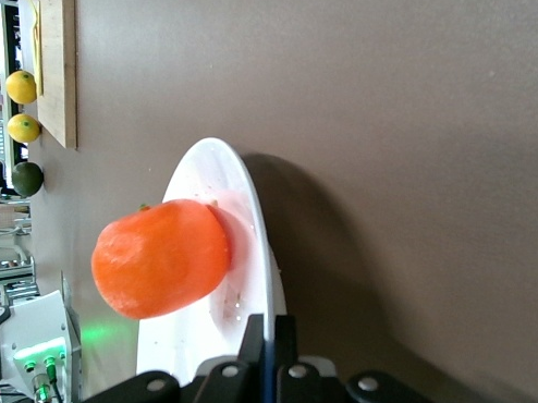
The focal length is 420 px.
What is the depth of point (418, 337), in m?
0.159
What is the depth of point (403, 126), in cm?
15.8
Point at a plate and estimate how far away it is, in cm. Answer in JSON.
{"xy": [197, 197], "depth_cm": 24.5}
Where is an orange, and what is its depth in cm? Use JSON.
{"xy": [161, 257], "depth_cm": 20.6}
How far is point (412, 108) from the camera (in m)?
0.155
